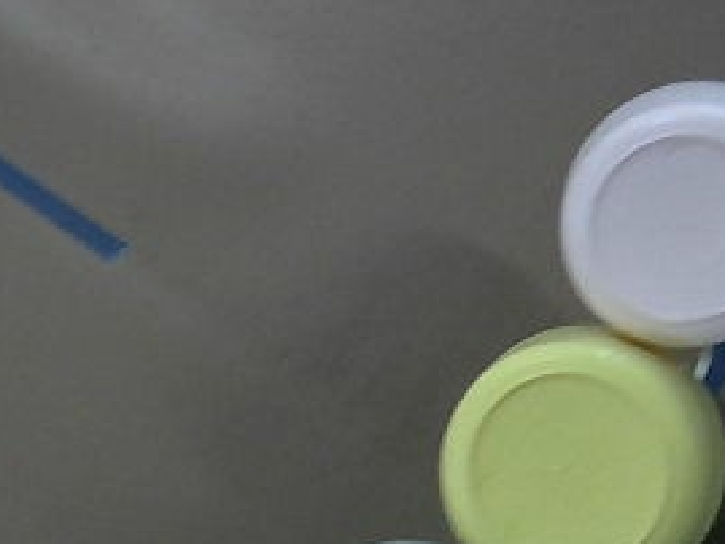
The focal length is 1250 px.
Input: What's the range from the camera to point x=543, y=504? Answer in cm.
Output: That's 34.8 centimetres.
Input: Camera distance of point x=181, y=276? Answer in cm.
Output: It's about 47.5 centimetres away.
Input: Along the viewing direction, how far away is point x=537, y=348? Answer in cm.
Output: Around 35.6 centimetres.
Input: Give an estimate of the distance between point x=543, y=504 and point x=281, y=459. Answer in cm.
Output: Looks like 12.9 centimetres.
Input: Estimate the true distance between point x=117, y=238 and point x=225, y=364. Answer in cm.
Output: Straight line: 6.7 centimetres.
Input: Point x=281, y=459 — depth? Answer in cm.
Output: The depth is 45.1 centimetres.
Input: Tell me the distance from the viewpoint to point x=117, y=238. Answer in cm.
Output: Approximately 48.1 centimetres.
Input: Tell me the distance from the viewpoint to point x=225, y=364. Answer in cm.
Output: Looks like 46.3 centimetres.
